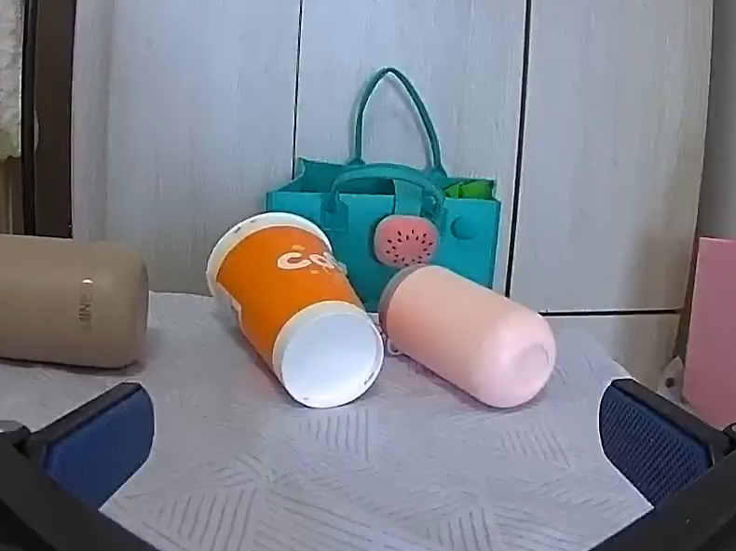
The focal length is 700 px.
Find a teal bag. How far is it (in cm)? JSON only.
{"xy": [347, 197], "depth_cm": 85.2}
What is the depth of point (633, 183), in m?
1.106
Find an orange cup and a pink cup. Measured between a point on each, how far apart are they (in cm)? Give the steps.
Orange cup: pixel (300, 315), depth ~ 36.3 cm
Pink cup: pixel (486, 344), depth ~ 37.3 cm
Gap across the image ~ 10.2 cm
Depth gap = 37.3 - 36.3 = 1.0 cm
Distance = sqrt(gap across the image**2 + depth gap**2) = sqrt(10.2**2 + 1.0**2) = 10.2 cm
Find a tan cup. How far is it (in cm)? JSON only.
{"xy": [36, 298], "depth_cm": 35.4}
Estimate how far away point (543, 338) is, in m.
0.375
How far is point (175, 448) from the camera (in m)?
0.310
